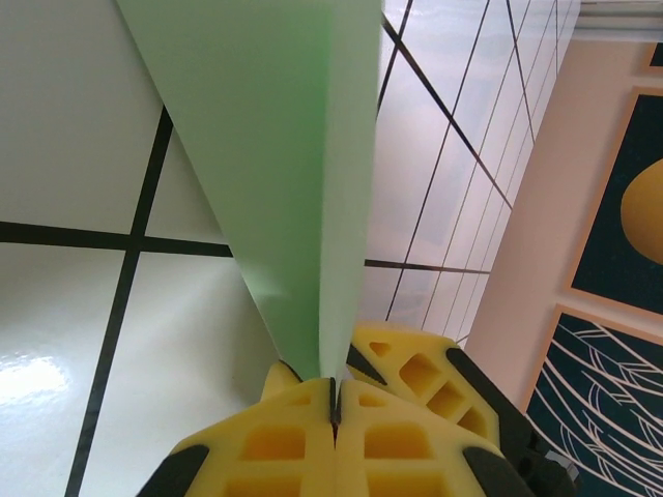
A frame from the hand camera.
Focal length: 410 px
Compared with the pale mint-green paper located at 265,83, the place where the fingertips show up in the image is lower.
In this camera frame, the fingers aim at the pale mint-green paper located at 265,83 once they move up.
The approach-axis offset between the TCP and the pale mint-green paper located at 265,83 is 2.3 in.
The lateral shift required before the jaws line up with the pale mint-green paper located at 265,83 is 0.8 in left.
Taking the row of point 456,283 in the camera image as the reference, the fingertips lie below it.
